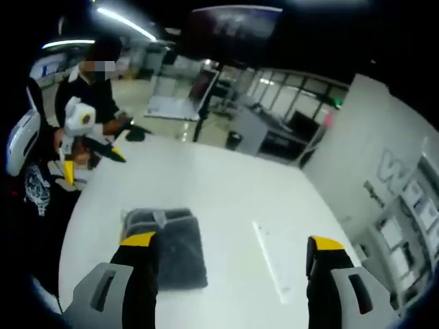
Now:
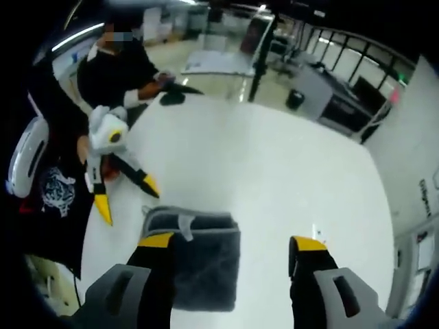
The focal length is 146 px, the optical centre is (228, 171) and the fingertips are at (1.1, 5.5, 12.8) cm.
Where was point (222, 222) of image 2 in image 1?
[184, 213]
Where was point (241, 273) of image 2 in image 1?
[204, 250]
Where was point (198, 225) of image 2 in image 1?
[168, 216]
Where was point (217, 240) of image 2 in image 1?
[183, 225]
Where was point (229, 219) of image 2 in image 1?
[189, 211]
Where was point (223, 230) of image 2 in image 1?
[187, 217]
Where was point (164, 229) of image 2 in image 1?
[143, 223]
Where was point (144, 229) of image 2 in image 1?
[125, 225]
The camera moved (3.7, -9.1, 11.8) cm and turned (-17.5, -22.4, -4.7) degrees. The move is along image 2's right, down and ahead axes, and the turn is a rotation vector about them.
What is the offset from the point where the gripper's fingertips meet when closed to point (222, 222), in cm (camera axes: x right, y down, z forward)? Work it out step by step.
In image 1: (184, 213)
Lens distortion: small
Corrected for the turn = (184, 213) rotated by (17.5, 22.4, 4.7) degrees = (242, 165)
Shift in y = 165 - 222 = -57 px
Pixels from centre = 165 - 171 = -6 px
Depth = (focal length · move down - pixels from centre · move ahead) / shift = (146 · (-9.1) - (-6) · 11.8) / (-57) = (-1328.6 - (-70.8)) / (-57) = -1257.8 / (-57) = 22.1 cm
Right of the camera ≈ -1.0 cm
Down from the camera ≈ 8.0 cm
From the fingertips = (right, down, depth) - fingertips = (-1.0, 8.0, 22.1) - (1.1, 5.5, 12.8) = (-2.1, 2.5, 9.3) cm
Between the fingers? no
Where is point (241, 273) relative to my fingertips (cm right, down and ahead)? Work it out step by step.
In image 1: (204, 250)
Lens distortion: too large to triangulate
Depth ≈ 23.7 cm
Right of the camera ≈ 2.7 cm
Down from the camera ≈ 20.1 cm
From the fingertips = (right, down, depth) - fingertips = (2.7, 20.1, 23.7) - (1.1, 5.5, 12.8) = (1.6, 14.6, 10.9) cm
Between the fingers? no
